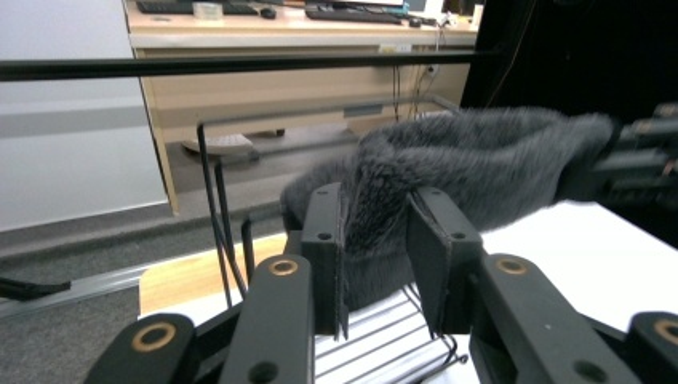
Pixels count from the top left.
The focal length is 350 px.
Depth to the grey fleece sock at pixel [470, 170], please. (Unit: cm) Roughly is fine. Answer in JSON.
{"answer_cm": 12}
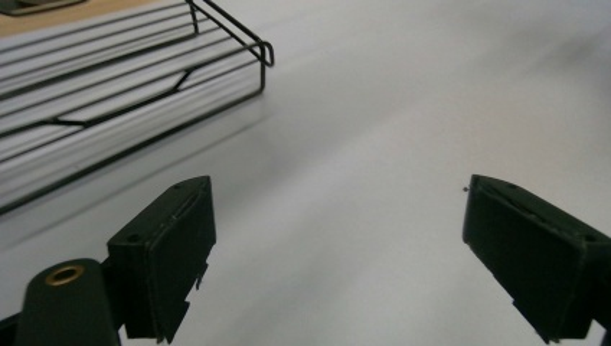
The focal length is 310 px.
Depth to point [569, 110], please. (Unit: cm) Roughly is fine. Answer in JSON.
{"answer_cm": 27}
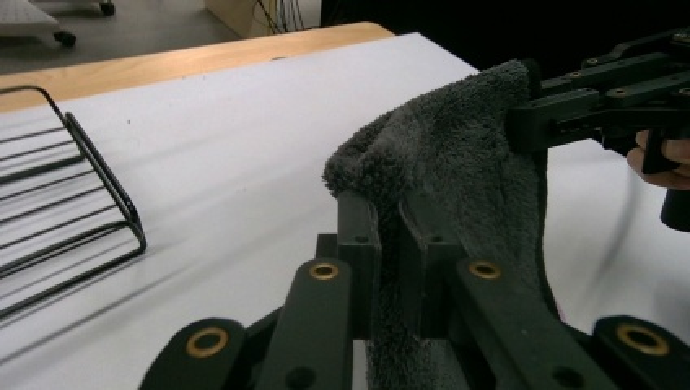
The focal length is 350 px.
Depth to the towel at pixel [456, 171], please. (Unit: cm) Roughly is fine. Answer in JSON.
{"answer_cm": 15}
